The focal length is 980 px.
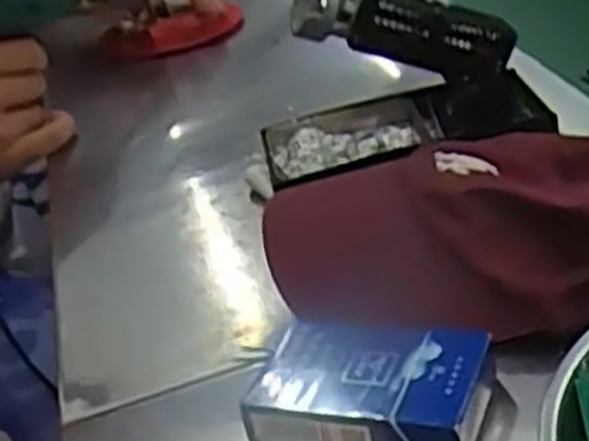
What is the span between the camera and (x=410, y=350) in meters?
0.393

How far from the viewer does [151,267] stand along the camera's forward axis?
31.72 inches

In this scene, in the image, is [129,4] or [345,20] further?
[129,4]

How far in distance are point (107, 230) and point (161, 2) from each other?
0.762ft

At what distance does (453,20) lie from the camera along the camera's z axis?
56.0cm

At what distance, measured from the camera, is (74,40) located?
87.7 centimetres

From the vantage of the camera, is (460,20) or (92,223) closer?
(460,20)

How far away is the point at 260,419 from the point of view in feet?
1.286

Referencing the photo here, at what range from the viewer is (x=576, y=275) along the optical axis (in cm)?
42.3

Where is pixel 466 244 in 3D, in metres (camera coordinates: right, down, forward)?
(0.078, 0.011, 0.445)

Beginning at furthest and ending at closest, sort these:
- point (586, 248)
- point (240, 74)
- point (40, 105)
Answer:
point (240, 74) → point (40, 105) → point (586, 248)

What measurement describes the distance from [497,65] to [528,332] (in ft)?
0.646

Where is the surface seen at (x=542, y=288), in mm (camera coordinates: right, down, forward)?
(110, 31, 428)

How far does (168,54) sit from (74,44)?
0.267ft

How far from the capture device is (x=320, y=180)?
0.521 metres

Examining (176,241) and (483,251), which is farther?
(176,241)

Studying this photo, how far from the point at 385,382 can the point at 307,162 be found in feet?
0.698

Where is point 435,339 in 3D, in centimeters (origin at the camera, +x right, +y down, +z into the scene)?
(5.7, 4.8, 39.5)

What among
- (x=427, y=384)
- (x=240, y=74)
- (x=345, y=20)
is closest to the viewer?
(x=427, y=384)

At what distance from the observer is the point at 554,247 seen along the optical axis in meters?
0.425

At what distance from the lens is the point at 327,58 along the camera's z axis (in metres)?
0.800

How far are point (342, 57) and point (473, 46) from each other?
0.835ft

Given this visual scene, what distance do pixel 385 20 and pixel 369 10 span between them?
20mm
